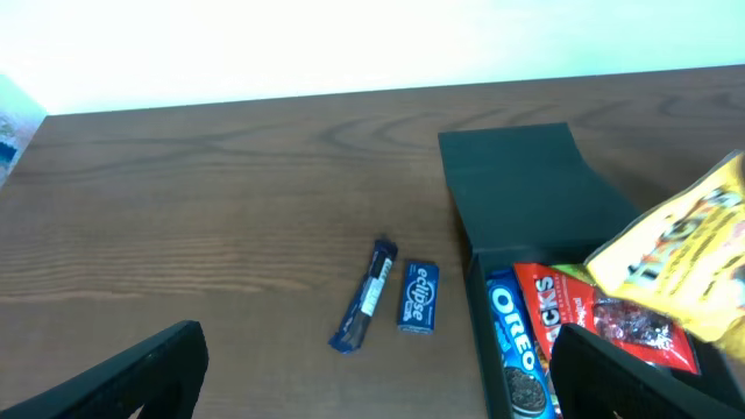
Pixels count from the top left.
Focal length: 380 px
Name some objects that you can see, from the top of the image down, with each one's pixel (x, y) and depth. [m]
1. dark green box: [525, 193]; 0.480 m
2. yellow snack bag: [683, 258]; 0.227 m
3. red snack bag: [553, 298]; 0.383 m
4. dark blue snack bar: [417, 314]; 0.422 m
5. dark blue snack bar: [355, 321]; 0.420 m
6. blue Oreo cookie package: [525, 378]; 0.363 m

